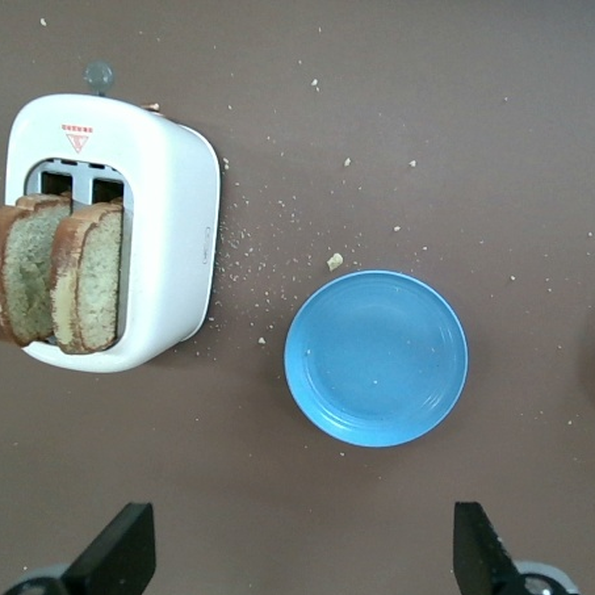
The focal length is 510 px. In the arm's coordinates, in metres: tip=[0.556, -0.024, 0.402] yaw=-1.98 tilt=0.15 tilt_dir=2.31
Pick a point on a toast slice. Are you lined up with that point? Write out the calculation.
Toast slice: pixel (16, 237)
Going straight down, the gripper lands at: (350, 297)
Error right in the picture ≈ -0.220 m
Error up in the picture ≈ 0.081 m
Picture right, in the arm's axes = (cos(yaw), sin(yaw)) = (cos(-1.98), sin(-1.98)) = (-0.398, -0.917)
Picture up, in the arm's axes = (-sin(yaw), cos(yaw)) = (0.917, -0.398)
Move = error right · picture right + error up · picture up = -0.220 · (-0.398, -0.917) + 0.081 · (0.917, -0.398) = (0.162, 0.170) m
New position = tip + move = (0.556, -0.024) + (0.162, 0.170) = (0.718, 0.146) m
Length of the move = √(0.162² + 0.170²) = 0.235 m
Lined up (within 0.02 m)? 0.235 ≥ 0.02, so no
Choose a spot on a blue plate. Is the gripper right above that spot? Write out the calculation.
Blue plate: pixel (376, 355)
Going straight down, the gripper lands at: (350, 297)
Error right in the picture ≈ 0.028 m
Error up in the picture ≈ -0.066 m
Picture right, in the arm's axes = (cos(yaw), sin(yaw)) = (cos(-1.98), sin(-1.98)) = (-0.398, -0.917)
Picture up, in the arm's axes = (-sin(yaw), cos(yaw)) = (0.917, -0.398)
Move = error right · picture right + error up · picture up = 0.028 · (-0.398, -0.917) + (-0.066) · (0.917, -0.398) = (-0.072, 0.001) m
New position = tip + move = (0.556, -0.024) + (-0.072, 0.001) = (0.484, -0.023) m
Length of the move = √((-0.072)² + 0.001²) = 0.072 m
Lined up (within 0.02 m)? 0.072 ≥ 0.02, so no
